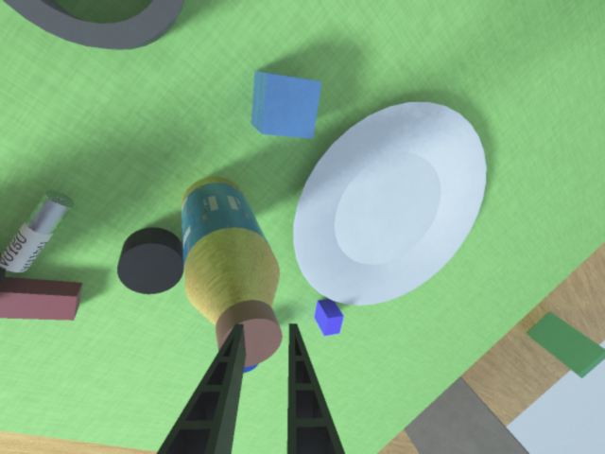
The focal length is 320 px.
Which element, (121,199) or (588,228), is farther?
(588,228)

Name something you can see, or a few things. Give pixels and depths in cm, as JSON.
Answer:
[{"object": "battery", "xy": [36, 231], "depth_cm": 22.5}, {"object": "cap", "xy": [151, 261], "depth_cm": 25.3}, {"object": "plate", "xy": [389, 203], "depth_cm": 34.1}, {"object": "cube", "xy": [285, 105], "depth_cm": 22.3}, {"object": "bottle", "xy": [230, 266], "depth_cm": 16.5}, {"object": "block", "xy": [39, 299], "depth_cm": 24.6}]

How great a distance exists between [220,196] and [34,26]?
147 mm

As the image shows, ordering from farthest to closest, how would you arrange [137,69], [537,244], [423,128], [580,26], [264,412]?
1. [537,244]
2. [264,412]
3. [580,26]
4. [423,128]
5. [137,69]

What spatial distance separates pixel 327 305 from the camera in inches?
14.51

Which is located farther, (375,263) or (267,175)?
(375,263)

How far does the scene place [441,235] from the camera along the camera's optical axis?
38.3cm

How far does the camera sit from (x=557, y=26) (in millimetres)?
316

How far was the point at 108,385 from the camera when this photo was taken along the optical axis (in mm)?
329

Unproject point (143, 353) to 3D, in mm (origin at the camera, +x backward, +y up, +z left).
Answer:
(-325, -130, 164)

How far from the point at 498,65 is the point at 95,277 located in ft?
1.399

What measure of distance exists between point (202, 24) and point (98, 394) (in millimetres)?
363

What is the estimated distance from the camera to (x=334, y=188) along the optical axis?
0.993 feet

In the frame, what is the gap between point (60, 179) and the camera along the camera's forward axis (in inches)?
9.11

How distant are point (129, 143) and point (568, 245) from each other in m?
0.629

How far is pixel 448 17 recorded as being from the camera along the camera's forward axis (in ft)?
0.901

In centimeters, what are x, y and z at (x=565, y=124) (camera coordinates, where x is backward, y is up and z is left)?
(-38.3, 12.4, -31.8)

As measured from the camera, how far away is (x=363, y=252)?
1.181 ft
